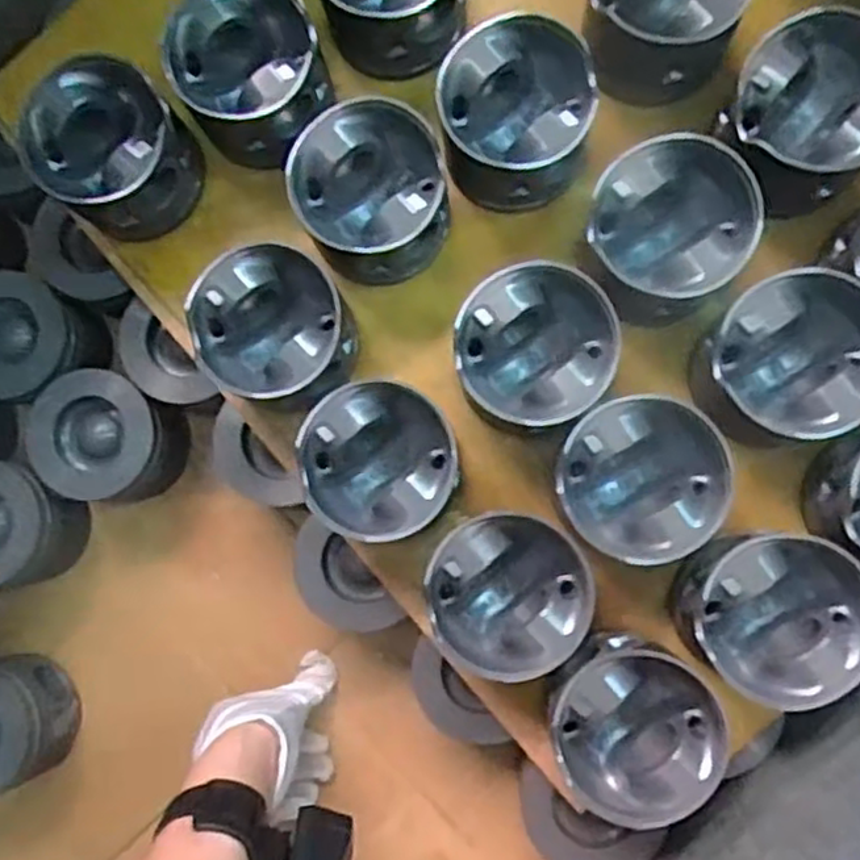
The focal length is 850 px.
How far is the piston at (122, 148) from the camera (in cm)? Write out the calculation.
Opposite edges: (45, 76), (175, 229)
True span ≈ 12.5 cm
Span in pixels = √((175 - 45)² + (229 - 76)²) = 201 px
Depth = focal length · true span / span in pixels = 850 · 12.5 / 201 = 52.9 cm
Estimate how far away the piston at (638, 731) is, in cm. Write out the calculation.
Opposite edges: (633, 637), (634, 831)
True span ≈ 10.7 cm
Span in pixels = √((634 - 633)² + (831 - 637)²) = 194 px
Depth = focal length · true span / span in pixels = 850 · 10.7 / 194 = 46.9 cm
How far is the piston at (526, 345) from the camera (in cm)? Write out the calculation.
Opposite edges: (537, 260), (537, 432)
True span ≈ 10.0 cm
Span in pixels = 432 - 260 = 172 px
Depth = focal length · true span / span in pixels = 850 · 10.0 / 172 = 49.4 cm
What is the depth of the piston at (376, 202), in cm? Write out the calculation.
Opposite edges: (367, 96), (367, 285)
True span ≈ 11.5 cm
Span in pixels = 285 - 96 = 189 px
Depth = focal length · true span / span in pixels = 850 · 11.5 / 189 = 51.7 cm
